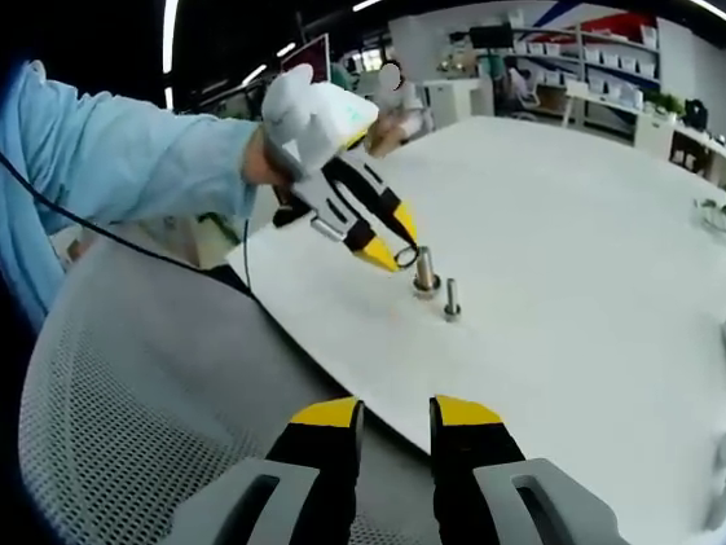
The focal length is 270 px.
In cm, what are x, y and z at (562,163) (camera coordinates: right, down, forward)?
(51.5, -29.1, 53.5)

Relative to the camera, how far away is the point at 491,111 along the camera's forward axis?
3.190 m

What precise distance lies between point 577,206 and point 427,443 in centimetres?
48.9

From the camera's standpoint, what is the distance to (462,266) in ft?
1.196

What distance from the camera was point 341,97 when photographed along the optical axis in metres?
0.168

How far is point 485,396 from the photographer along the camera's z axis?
224 millimetres

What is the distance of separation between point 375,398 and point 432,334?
0.316 feet

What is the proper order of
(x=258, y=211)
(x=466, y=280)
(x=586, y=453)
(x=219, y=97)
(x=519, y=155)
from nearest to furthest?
(x=586, y=453) < (x=466, y=280) < (x=519, y=155) < (x=258, y=211) < (x=219, y=97)

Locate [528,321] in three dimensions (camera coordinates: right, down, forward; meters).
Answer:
(0.188, 0.056, 0.268)

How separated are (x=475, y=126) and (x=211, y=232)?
3.010 metres

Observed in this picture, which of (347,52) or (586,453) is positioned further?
(347,52)

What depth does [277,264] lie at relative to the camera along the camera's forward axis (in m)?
0.493

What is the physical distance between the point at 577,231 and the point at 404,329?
33.7 centimetres

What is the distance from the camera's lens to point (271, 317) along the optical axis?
40.9cm

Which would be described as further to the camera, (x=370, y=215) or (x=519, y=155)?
(x=519, y=155)

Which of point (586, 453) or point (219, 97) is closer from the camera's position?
point (586, 453)

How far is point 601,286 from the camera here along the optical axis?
26.1 cm

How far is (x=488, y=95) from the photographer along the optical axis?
9.920 ft

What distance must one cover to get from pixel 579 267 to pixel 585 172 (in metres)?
0.395

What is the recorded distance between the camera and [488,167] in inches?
23.01

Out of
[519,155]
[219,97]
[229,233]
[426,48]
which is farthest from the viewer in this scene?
[219,97]

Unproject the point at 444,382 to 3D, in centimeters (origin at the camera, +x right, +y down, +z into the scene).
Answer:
(8.1, 11.1, 25.0)

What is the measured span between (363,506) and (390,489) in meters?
0.031
